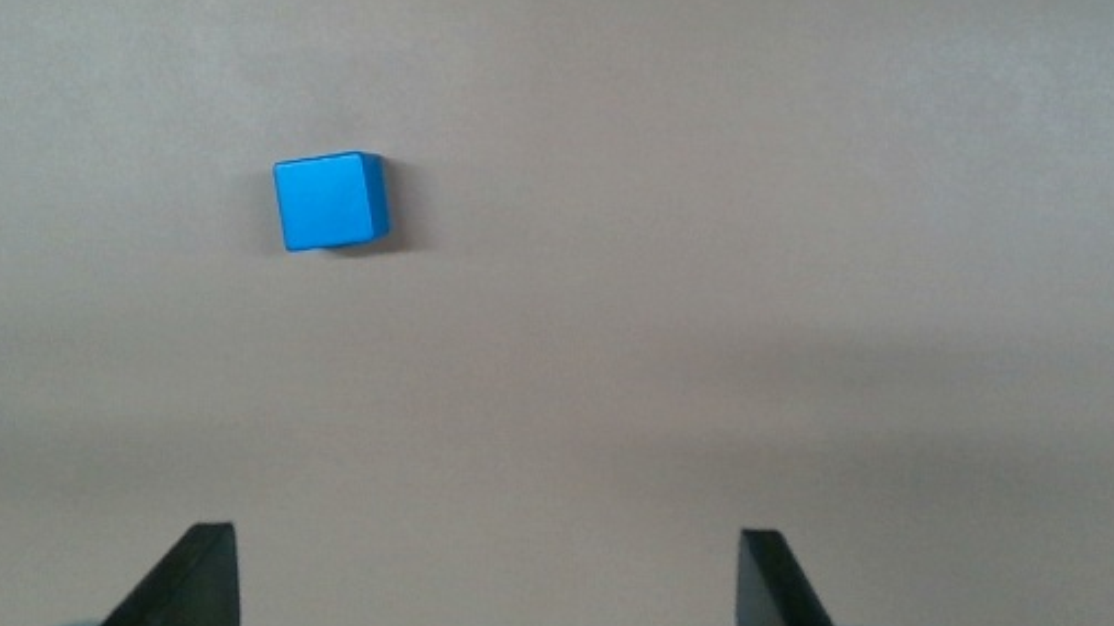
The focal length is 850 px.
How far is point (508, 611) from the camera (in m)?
0.527
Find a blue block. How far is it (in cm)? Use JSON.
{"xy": [330, 194], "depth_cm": 45.6}
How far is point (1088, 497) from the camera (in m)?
0.517
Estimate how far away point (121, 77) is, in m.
0.498
